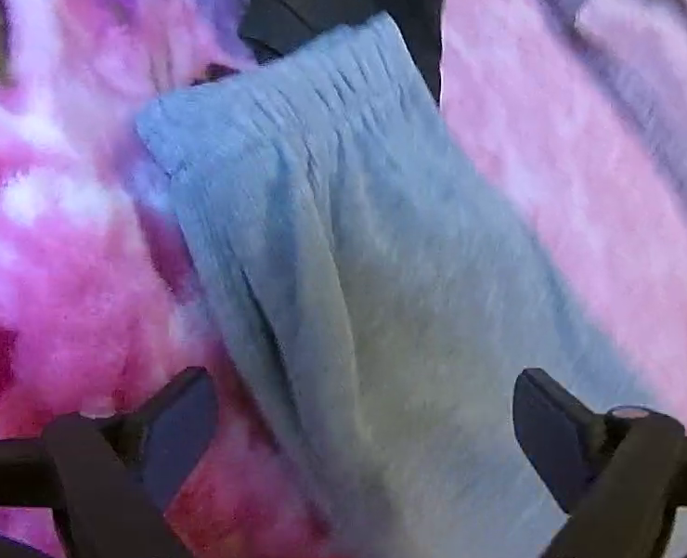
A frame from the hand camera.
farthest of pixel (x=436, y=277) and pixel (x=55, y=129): pixel (x=436, y=277)
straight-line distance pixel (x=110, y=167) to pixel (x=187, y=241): 0.028 m
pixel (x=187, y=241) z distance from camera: 0.173 m
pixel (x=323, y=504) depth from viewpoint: 0.169 m
